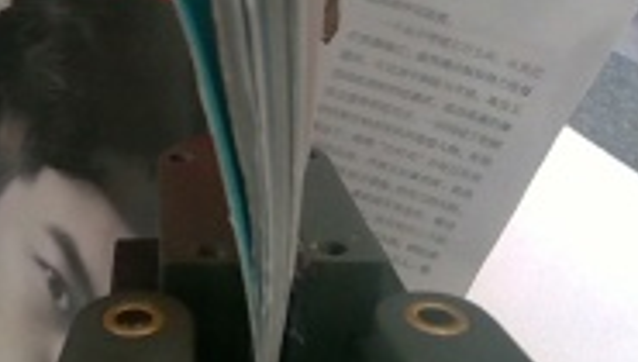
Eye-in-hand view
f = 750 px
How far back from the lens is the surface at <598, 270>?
I'd estimate 40.4 centimetres.
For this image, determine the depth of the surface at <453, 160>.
The camera is 16.9 centimetres from the surface at <453, 160>.
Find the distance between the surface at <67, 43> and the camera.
Around 15.8 centimetres.
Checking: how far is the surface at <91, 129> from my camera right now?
Roughly 16.2 centimetres.
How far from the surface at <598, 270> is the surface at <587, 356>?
approx 5.4 centimetres
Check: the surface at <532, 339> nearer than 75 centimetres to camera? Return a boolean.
true
